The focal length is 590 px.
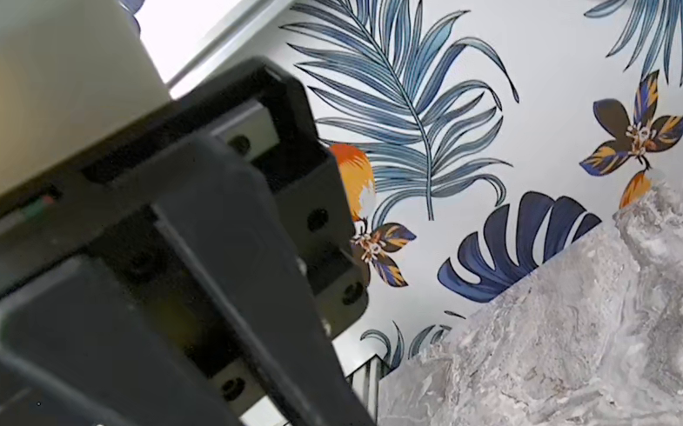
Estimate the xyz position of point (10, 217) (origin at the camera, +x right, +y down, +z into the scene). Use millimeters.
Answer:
(-61, 3, 130)

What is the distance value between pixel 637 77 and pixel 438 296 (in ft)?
1.18

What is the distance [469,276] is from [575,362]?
0.29 metres

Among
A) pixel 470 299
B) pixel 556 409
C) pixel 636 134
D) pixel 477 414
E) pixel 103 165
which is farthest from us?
pixel 470 299

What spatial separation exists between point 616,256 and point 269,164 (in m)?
0.53

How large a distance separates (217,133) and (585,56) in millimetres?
643

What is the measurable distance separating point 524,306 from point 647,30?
334mm

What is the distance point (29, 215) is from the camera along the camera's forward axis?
13.0 cm

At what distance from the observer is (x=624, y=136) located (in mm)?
694

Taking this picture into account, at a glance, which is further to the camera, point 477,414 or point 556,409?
point 477,414

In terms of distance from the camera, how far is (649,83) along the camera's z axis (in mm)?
673

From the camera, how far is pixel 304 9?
2.310ft

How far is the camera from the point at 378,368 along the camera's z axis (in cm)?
78.9

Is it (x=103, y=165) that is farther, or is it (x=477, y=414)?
(x=477, y=414)

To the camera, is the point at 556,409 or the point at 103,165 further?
the point at 556,409

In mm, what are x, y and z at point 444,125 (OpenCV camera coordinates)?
(129, -96, 722)

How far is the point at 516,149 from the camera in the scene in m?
0.72

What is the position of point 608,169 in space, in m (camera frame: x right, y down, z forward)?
(0.340, -0.054, 0.707)

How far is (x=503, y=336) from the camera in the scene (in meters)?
0.61

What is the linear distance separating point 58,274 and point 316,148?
5.8 cm

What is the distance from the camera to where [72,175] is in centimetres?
13.5

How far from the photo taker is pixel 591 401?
0.44m

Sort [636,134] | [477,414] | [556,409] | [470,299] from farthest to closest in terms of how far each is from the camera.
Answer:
[470,299] > [636,134] > [477,414] > [556,409]
